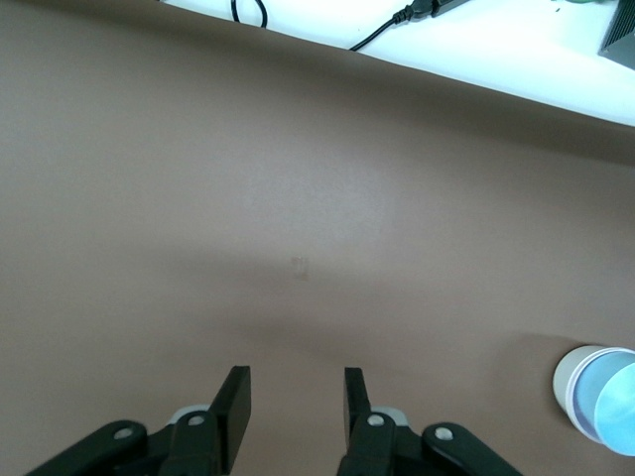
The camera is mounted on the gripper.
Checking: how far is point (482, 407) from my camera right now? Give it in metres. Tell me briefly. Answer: Point (482, 407) lies at roughly 0.510 metres from the camera.
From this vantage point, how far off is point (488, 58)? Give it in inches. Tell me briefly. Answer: The camera sees point (488, 58) at a depth of 19.4 inches.
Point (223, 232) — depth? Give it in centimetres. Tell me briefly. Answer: Relative to the camera, point (223, 232) sits at a depth of 48.5 centimetres.
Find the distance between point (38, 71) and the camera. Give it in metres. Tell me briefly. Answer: The camera is separated from point (38, 71) by 0.466 metres.
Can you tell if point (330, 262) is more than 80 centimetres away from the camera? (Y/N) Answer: N
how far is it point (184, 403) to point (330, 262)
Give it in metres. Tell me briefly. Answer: The real-world distance between point (184, 403) and point (330, 262) is approximately 0.265 metres.
